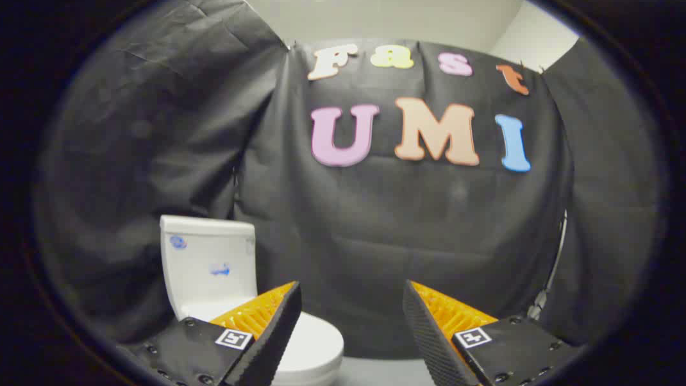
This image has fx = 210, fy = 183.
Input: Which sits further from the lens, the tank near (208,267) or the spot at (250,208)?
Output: the spot at (250,208)
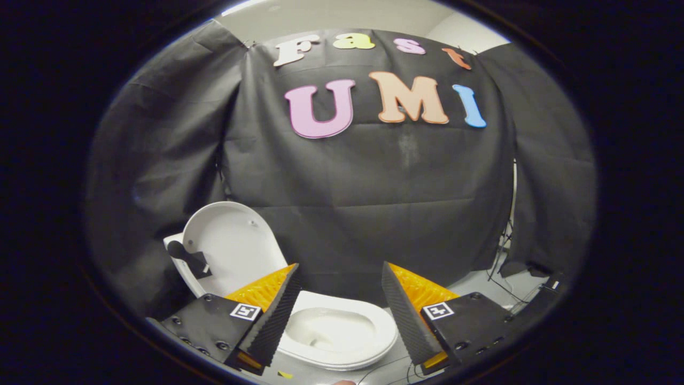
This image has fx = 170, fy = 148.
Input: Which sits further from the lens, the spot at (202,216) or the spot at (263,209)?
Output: the spot at (263,209)
